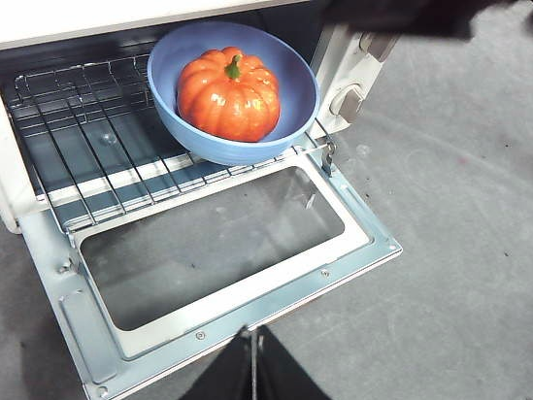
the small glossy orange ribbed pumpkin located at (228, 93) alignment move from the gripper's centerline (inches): left: 1, up: 2
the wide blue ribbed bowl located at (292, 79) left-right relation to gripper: right
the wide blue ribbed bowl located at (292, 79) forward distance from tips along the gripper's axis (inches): 12
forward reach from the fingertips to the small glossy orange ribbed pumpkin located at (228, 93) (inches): 9
